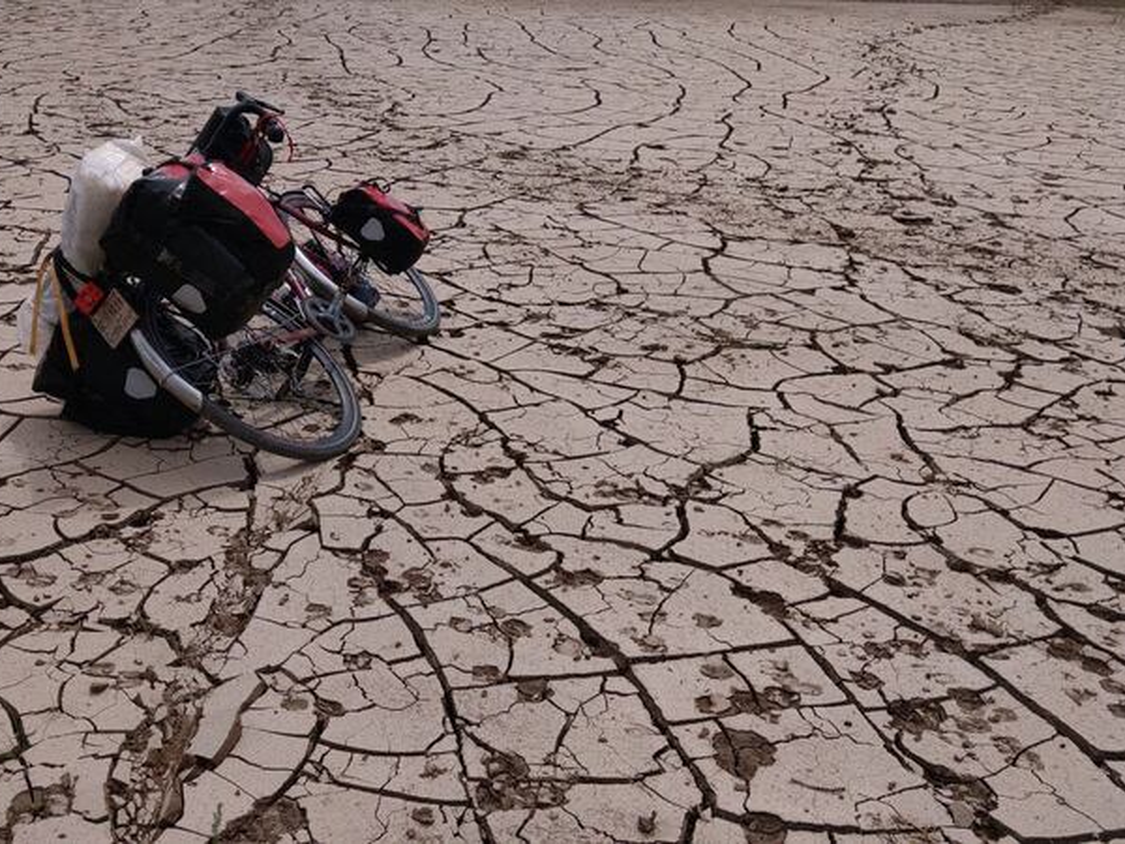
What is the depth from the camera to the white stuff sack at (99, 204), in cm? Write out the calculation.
Edges: (139, 138), (75, 271)
Physical size across the line of sight: about 31.7 cm
Size in the image = sqrt((139 - 75)^2 + (271 - 138)^2) = 148 px
Focal length: about 1360 px
Depth = focal length * physical size / size in the image = 1360 * 31.7 / 148 = 291.3 cm
